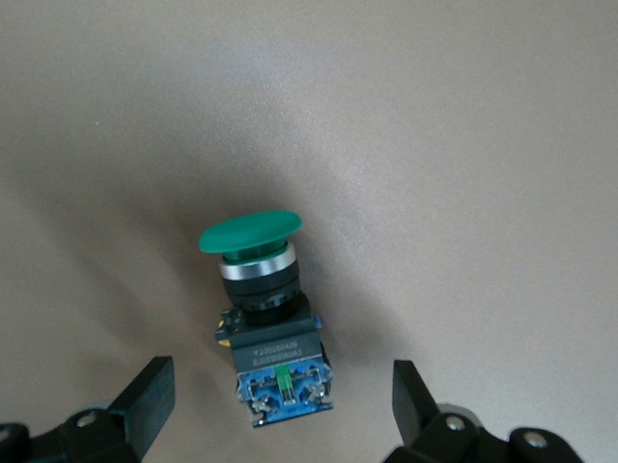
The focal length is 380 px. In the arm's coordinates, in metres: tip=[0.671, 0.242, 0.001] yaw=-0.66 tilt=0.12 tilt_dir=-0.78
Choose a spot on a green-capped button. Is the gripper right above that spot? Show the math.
Green-capped button: at (256, 235)
Spot straight below the gripper: (286, 368)
Offset right in the image ≈ -0.011 m
Offset up in the image ≈ 0.063 m
Image right, in the arm's axes = (cos(yaw), sin(yaw)) = (cos(-0.66), sin(-0.66)) = (0.790, -0.613)
Image up, in the arm's axes = (-sin(yaw), cos(yaw)) = (0.613, 0.790)
Move = offset right · image right + offset up · image up = -0.011 · (0.790, -0.613) + 0.063 · (0.613, 0.790) = (0.030, 0.057) m
Goal = tip + move = (0.671, 0.242) + (0.030, 0.057) = (0.701, 0.299) m
Length of the move = √(0.030² + 0.057²) = 0.064 m
Lined up (within 0.02 m)? 0.064 ≥ 0.02, so no
